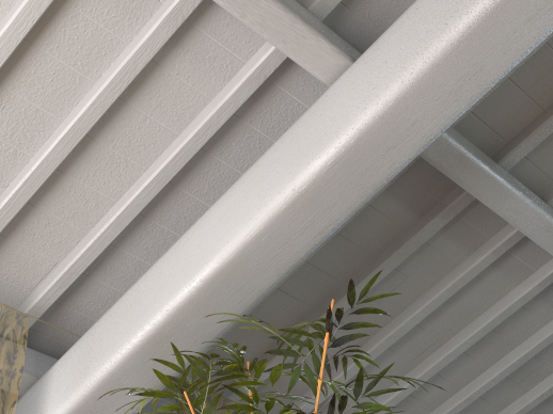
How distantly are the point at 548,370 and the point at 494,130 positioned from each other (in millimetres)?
1962

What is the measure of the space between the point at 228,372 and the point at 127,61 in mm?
1215

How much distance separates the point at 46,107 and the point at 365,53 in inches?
48.0

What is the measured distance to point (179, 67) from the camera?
3.67 m

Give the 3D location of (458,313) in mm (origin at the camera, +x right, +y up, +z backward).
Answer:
(963, -566, -5066)

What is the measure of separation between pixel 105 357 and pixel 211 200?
2.72ft

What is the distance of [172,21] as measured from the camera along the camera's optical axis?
3.46m

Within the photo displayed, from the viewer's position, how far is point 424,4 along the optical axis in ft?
11.0

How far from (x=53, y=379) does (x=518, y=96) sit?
7.75ft

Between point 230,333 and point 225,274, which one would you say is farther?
point 230,333

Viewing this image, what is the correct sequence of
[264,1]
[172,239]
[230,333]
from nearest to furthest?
[264,1] < [172,239] < [230,333]

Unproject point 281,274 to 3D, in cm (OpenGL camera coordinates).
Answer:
(2, -27, -370)

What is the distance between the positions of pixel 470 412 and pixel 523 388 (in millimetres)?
342

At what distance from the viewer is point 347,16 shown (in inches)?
147

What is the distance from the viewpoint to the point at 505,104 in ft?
13.8

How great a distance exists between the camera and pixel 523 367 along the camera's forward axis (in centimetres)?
554

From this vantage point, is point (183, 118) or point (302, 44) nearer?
point (302, 44)

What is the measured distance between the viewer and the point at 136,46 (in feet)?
11.5

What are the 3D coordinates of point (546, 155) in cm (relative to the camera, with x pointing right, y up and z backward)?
(124, 23, -448)

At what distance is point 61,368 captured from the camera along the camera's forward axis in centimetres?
404

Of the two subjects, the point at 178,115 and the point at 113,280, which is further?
the point at 113,280

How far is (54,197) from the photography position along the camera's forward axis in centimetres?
390

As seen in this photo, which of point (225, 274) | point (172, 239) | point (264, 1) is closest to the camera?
point (264, 1)
